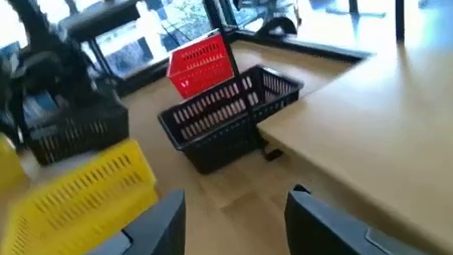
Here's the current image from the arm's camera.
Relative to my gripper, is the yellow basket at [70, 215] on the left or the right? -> left
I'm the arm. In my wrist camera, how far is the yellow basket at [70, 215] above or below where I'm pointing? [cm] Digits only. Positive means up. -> -15.5
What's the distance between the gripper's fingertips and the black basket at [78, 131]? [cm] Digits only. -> 38.6
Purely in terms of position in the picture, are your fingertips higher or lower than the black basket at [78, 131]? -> lower
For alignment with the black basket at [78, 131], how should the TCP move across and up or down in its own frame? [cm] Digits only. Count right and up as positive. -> -18.5, -8.2
